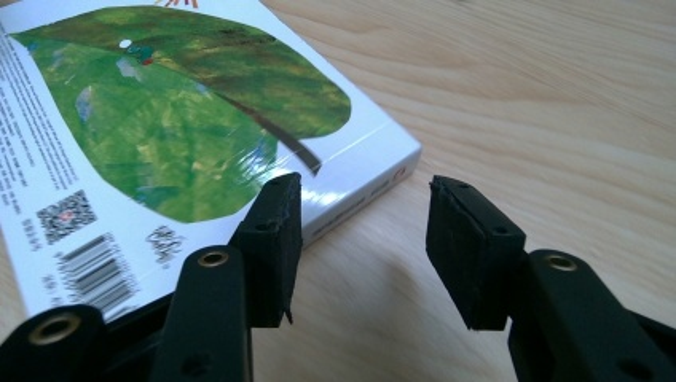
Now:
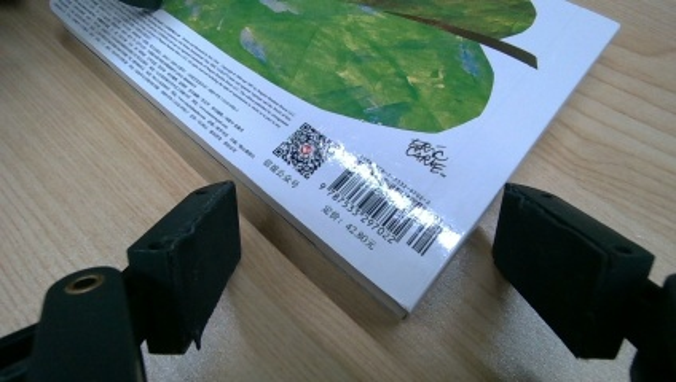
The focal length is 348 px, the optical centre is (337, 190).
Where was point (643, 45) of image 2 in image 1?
[355, 25]
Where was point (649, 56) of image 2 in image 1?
[358, 32]
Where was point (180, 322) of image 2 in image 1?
on the gripper
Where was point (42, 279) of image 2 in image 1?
out of view
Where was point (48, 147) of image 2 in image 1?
out of view
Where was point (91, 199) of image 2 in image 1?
out of view
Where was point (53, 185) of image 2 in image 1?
out of view
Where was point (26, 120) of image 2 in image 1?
out of view
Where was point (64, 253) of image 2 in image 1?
out of view
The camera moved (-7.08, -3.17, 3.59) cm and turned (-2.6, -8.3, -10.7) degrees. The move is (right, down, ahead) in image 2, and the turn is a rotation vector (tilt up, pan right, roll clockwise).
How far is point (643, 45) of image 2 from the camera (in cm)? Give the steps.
In image 1: (355, 25)
Lens distortion: small
With the camera's turn undone = (355, 25) rotated by (2.6, 8.3, 10.7) degrees = (441, 12)
Shift in x = 441 - 643 = -202 px
Pixels from centre = 441 - 337 = 104 px
Depth = (focal length · move right - pixels from centre · move ahead) / shift = (348 · (-7.08) - 104 · 3.59) / (-202) = (-2463.84 - 373.36) / (-202) = -2837.2 / (-202) = 14.0 cm
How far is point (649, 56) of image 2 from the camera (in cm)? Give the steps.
In image 1: (358, 32)
Lens distortion: small
With the camera's turn undone = (358, 32) rotated by (2.6, 8.3, 10.7) degrees = (442, 20)
Shift in x = 442 - 649 = -207 px
Pixels from centre = 442 - 337 = 105 px
Depth = (focal length · move right - pixels from centre · move ahead) / shift = (348 · (-7.08) - 105 · 3.59) / (-207) = (-2463.84 - 376.95) / (-207) = -2840.79 / (-207) = 13.7 cm
